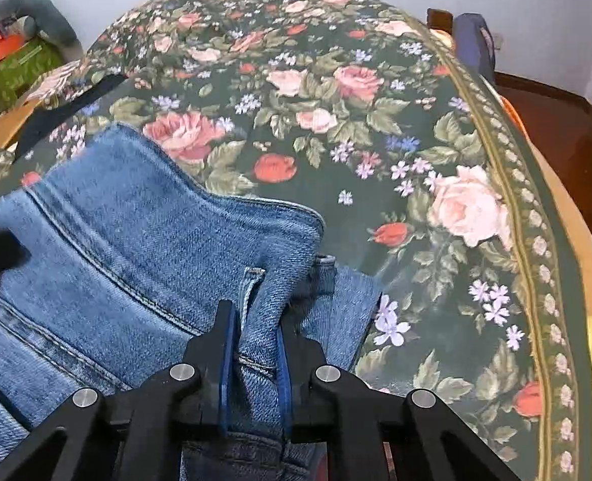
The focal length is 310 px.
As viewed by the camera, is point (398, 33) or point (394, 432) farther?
point (398, 33)

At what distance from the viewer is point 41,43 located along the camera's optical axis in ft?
3.004

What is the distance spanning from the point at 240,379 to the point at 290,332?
2.3 cm

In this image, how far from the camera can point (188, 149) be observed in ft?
0.680

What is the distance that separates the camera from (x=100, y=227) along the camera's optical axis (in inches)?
4.58

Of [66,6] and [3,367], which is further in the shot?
[66,6]

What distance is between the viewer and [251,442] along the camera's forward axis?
85mm

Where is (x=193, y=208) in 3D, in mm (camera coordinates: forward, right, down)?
(142, -48, -15)

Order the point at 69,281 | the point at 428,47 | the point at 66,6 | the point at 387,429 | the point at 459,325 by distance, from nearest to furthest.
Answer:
the point at 387,429
the point at 69,281
the point at 459,325
the point at 428,47
the point at 66,6

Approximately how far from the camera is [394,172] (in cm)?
19.7

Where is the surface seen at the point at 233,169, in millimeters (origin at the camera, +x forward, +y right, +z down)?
(203, -41, -48)

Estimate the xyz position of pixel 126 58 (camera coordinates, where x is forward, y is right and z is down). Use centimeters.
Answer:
(43.9, -29.8, -33.9)

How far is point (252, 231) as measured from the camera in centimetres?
13.5

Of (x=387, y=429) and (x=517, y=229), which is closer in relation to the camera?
(x=387, y=429)

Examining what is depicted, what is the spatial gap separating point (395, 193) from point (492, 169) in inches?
3.05

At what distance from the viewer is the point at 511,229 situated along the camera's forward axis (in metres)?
0.159

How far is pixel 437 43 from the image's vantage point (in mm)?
295

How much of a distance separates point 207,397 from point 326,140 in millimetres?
198

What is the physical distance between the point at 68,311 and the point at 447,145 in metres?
0.241

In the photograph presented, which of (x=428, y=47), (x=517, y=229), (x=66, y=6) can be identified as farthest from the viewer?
(x=66, y=6)

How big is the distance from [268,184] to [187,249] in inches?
3.35

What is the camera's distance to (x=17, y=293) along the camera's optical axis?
0.086 m

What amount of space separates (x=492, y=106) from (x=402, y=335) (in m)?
0.223
